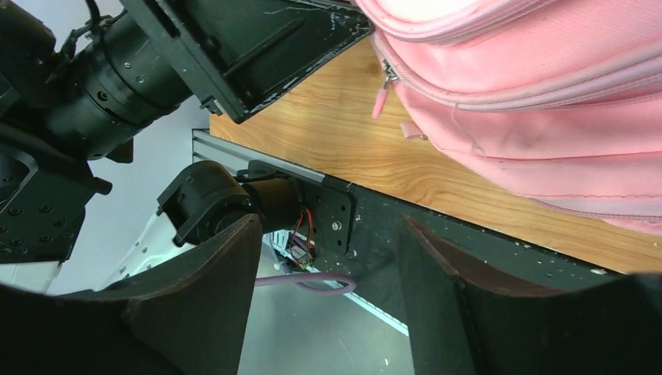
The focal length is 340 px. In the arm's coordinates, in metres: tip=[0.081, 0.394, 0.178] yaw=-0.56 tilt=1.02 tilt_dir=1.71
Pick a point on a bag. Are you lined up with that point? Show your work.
Bag: pixel (531, 86)
Where the gripper would land if lowered vertically: (477, 183)
Gap right in the image ≈ 0.070 m
Gap up in the image ≈ 0.057 m
Image right, in the arm's axes = (cos(yaw), sin(yaw)) = (cos(-0.56), sin(-0.56)) = (0.847, -0.531)
Image up, in the arm's axes = (-sin(yaw), cos(yaw)) = (0.531, 0.847)
Move = gap right × image right + gap up × image up = 0.070 × (0.847, -0.531) + 0.057 × (0.531, 0.847) = (0.090, 0.011) m
Target = tip + move = (0.081, 0.394) + (0.090, 0.011) = (0.171, 0.405) m
Length of the move = √(0.090² + 0.011²) = 0.091 m
Lined up (within 0.02 m)? 0.091 ≥ 0.02, so no
